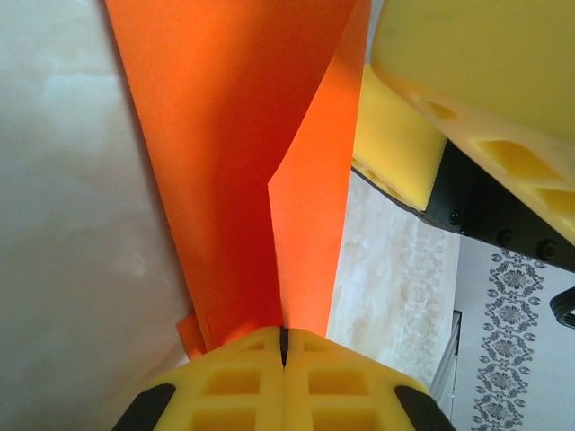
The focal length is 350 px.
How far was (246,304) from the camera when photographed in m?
0.096

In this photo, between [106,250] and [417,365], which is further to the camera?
[417,365]

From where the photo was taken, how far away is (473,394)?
1.982 ft

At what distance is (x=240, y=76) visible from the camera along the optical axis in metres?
0.079

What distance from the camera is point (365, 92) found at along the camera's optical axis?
11.7 centimetres

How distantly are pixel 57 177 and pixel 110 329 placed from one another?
0.034m

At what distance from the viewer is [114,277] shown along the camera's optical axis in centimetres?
7.5

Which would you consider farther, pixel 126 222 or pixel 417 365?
pixel 417 365

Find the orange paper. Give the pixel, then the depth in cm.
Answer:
(234,162), 8.4 cm

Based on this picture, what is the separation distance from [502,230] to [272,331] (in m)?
0.089

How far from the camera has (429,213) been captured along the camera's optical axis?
5.19 inches

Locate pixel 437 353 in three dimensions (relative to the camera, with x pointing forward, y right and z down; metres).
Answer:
(0.438, 0.195, 0.168)

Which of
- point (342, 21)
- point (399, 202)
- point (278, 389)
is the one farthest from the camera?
point (399, 202)

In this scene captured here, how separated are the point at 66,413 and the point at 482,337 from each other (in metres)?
0.649

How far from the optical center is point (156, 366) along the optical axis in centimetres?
8.6

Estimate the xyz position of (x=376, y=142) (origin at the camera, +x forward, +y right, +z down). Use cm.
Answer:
(12.1, 3.3, -2.6)

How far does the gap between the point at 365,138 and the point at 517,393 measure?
646mm

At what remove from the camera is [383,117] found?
0.392 feet
